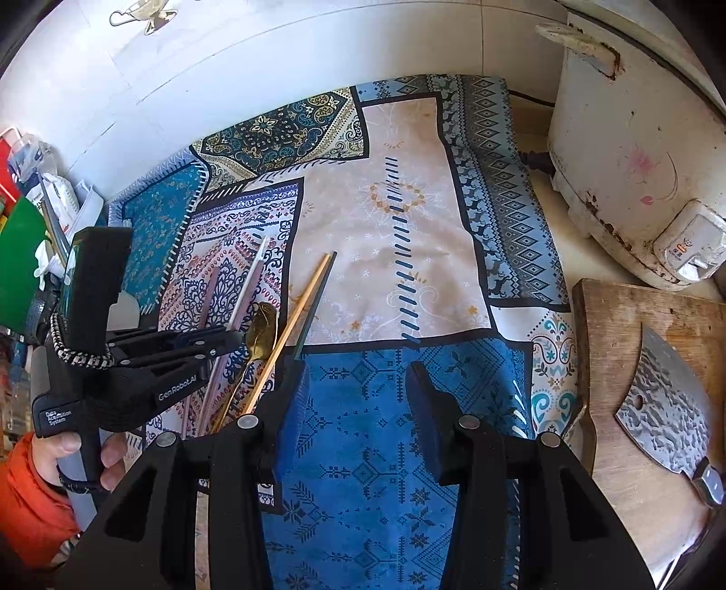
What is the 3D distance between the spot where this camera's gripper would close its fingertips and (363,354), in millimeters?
78

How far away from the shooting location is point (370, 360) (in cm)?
20.3

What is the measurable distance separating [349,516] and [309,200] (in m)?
0.296

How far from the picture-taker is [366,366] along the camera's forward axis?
0.663 ft

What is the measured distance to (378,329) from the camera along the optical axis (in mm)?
212

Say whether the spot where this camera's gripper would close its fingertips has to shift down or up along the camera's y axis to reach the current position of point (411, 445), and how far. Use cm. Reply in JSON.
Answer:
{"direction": "down", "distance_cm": 6.4}

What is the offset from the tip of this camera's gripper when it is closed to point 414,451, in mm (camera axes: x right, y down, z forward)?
(40, 68, 41)

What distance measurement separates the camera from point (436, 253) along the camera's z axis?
221mm

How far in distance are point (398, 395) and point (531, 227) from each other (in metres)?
0.192

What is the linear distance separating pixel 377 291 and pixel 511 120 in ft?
0.763

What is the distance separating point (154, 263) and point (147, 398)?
0.287 meters

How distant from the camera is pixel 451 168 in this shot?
26.5 cm

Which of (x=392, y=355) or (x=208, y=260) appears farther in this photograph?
(x=208, y=260)

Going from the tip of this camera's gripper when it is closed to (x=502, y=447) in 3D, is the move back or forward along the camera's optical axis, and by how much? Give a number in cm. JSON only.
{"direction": "back", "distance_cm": 6.6}

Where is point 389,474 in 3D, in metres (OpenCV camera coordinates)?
(0.024, 0.122, 0.167)

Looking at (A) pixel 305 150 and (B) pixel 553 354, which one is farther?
(A) pixel 305 150

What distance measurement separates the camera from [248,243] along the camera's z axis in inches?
11.00

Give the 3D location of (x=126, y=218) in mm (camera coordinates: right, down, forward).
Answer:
(-419, -149, 371)

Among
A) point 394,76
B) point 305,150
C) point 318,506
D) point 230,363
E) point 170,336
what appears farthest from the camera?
point 305,150

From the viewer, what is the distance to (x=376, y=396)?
192 mm

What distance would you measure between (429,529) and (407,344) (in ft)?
0.469

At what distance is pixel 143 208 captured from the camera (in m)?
0.393

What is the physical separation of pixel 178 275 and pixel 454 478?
0.338 m

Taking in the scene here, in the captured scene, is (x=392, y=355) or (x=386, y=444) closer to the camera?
(x=386, y=444)

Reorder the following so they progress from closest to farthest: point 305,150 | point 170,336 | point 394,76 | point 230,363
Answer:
1. point 170,336
2. point 230,363
3. point 394,76
4. point 305,150

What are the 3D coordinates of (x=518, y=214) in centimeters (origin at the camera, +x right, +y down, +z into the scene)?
(15.6, -8.2, 22.6)

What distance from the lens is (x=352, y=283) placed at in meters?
0.232
